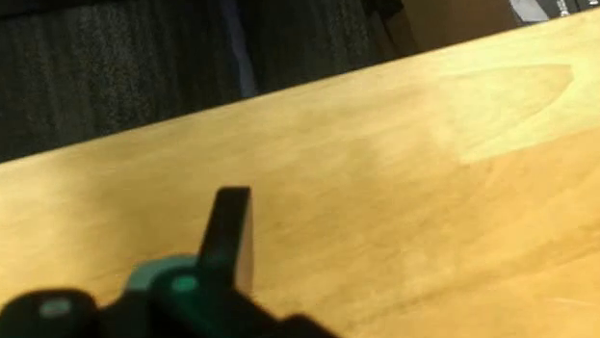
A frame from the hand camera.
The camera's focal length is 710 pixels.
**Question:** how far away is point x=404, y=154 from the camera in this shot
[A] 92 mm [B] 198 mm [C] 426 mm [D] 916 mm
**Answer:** C

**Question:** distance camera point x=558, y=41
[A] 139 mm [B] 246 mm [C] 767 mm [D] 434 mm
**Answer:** D

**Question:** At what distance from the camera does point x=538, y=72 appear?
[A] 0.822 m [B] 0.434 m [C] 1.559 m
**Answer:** B

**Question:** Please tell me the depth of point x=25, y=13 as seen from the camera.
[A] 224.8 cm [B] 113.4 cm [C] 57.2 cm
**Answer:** B

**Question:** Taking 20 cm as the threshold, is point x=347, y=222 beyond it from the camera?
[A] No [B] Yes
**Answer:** B

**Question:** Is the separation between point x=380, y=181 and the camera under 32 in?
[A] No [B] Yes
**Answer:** B

